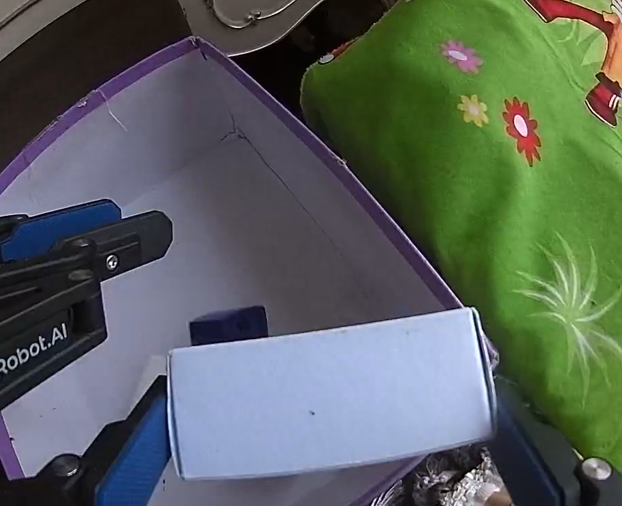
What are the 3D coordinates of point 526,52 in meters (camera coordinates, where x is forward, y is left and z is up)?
(0.196, -0.121, 0.115)

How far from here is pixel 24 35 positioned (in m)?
0.366

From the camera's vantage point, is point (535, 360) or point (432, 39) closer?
point (535, 360)

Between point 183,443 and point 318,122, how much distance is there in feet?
0.678

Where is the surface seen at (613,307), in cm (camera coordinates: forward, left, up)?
(15.7, -14.1, -2.5)

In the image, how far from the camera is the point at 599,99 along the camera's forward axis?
0.686 ft

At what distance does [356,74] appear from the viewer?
222 millimetres

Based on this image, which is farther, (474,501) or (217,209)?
(217,209)

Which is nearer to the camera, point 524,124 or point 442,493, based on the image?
point 442,493

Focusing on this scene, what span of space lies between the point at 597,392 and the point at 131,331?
31.0 cm

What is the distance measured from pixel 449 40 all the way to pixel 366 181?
9.2 centimetres

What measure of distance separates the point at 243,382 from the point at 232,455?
0.019 metres

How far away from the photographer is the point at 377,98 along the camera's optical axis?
0.693ft

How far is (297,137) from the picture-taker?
0.752ft

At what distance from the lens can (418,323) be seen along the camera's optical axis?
102 mm

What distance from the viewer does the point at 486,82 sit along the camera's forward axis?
0.188 meters

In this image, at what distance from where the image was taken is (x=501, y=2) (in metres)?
0.200

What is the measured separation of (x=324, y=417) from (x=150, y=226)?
0.094 m

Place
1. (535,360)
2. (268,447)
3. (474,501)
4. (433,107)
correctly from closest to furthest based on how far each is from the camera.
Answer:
1. (268,447)
2. (474,501)
3. (535,360)
4. (433,107)

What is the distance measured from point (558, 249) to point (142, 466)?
0.617ft

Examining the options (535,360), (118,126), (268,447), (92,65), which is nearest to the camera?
(268,447)

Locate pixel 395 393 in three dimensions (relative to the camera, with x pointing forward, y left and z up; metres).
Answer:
(0.096, -0.020, -0.034)

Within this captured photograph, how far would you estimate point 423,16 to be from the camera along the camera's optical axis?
202mm
